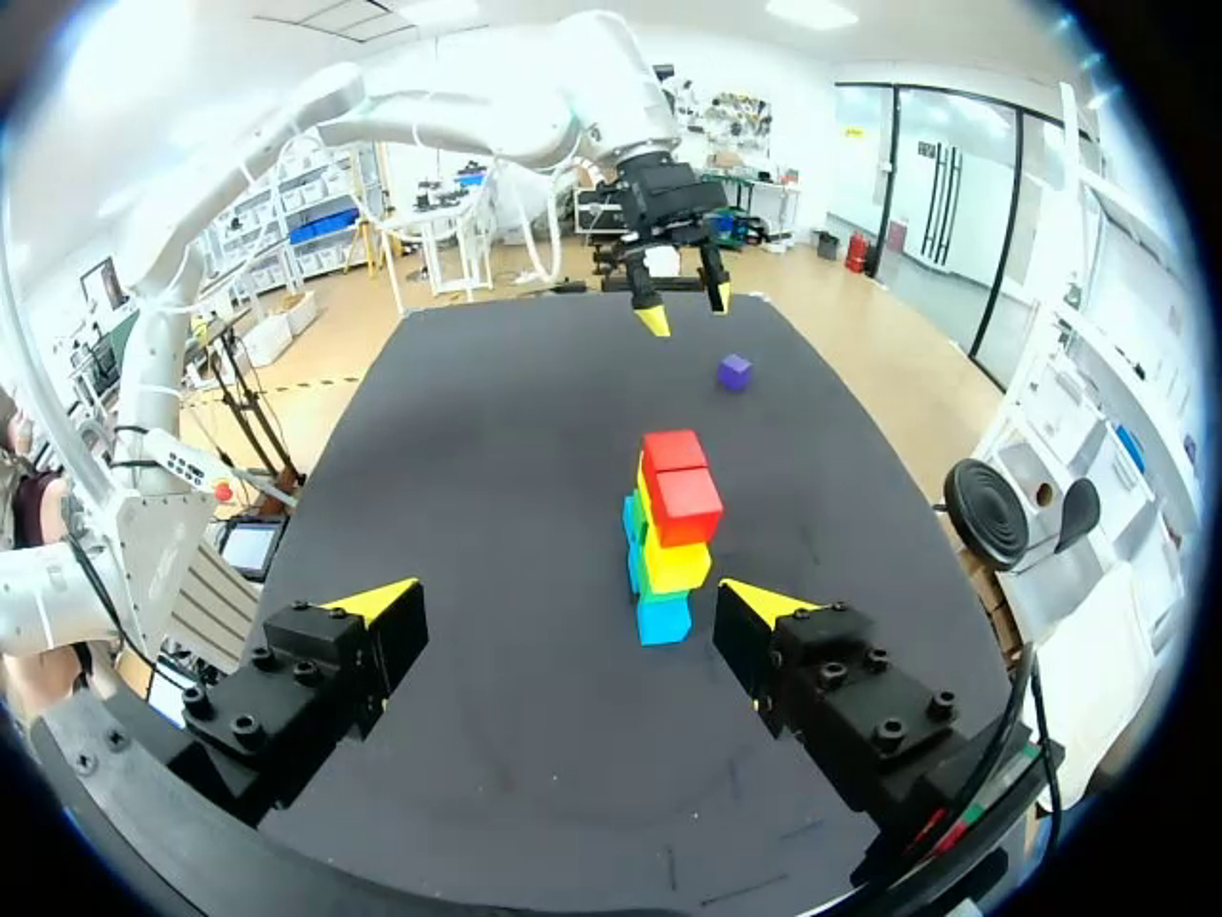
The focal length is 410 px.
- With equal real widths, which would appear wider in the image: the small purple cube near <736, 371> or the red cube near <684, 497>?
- the red cube
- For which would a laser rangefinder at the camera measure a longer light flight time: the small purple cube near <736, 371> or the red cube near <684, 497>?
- the small purple cube
